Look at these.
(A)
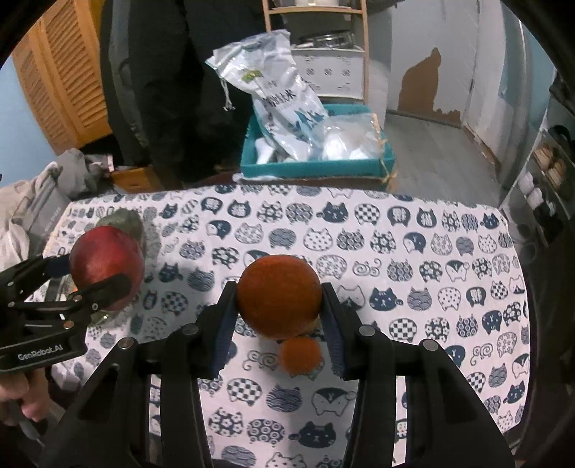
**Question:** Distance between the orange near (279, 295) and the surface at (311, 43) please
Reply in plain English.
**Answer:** approx 0.797m

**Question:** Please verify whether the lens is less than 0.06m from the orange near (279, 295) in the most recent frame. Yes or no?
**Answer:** no

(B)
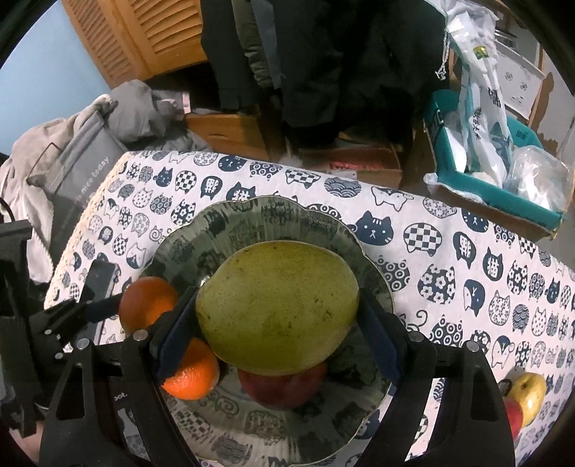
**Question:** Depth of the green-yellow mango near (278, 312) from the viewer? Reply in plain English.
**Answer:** Estimated at 0.084m.

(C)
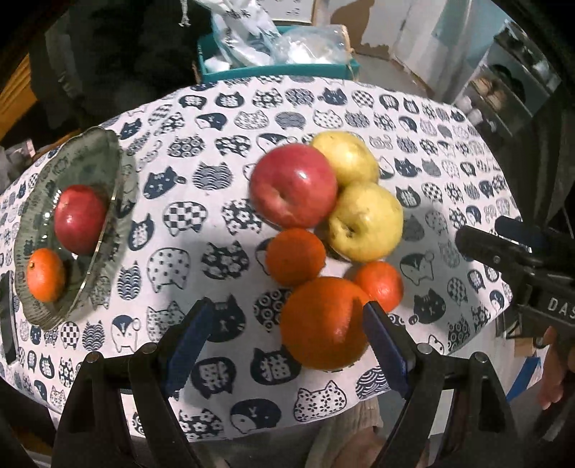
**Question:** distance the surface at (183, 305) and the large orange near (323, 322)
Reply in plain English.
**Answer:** It comes to 0.106m.

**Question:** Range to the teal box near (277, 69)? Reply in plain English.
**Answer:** Roughly 0.334m from the viewpoint.

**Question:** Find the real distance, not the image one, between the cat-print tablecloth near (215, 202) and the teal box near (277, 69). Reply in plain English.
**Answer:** Best guess: 0.336m.

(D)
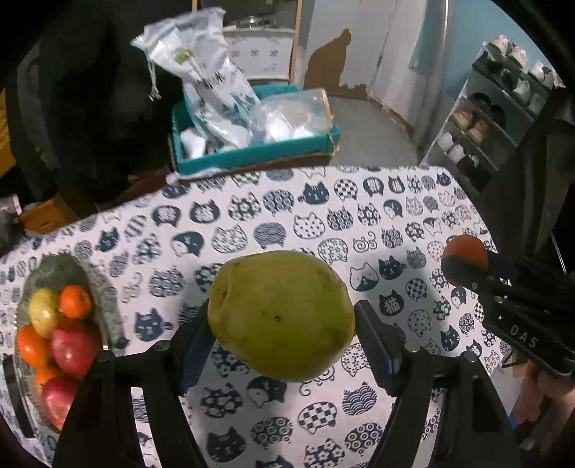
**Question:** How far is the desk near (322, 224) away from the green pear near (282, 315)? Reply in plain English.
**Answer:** ~0.231m

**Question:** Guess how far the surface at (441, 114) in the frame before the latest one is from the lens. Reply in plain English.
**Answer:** Approximately 0.308m.

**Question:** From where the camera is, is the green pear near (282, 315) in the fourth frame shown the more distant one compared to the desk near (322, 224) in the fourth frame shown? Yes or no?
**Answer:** no

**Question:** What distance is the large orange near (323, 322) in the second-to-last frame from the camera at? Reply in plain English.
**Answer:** It's roughly 0.123m from the lens.

